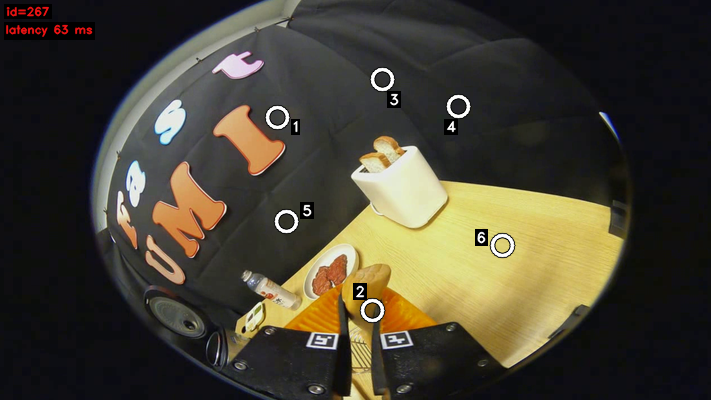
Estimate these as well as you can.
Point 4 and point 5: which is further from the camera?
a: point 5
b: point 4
a
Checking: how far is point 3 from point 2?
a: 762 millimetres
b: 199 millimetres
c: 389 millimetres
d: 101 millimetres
a
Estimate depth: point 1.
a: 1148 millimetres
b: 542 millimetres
b
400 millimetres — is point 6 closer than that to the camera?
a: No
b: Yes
b
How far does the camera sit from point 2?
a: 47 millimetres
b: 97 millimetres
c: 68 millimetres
b
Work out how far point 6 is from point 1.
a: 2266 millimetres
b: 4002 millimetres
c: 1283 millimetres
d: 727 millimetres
d
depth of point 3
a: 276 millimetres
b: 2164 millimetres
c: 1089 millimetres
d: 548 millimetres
d
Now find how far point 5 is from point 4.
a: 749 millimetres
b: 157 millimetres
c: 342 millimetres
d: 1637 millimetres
a
